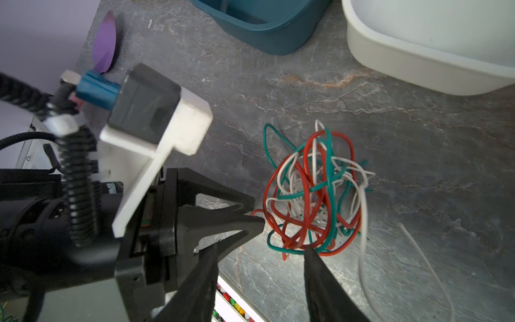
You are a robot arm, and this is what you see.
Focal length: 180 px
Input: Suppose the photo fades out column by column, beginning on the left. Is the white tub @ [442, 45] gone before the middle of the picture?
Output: No.
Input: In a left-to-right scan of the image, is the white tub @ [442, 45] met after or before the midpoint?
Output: After.
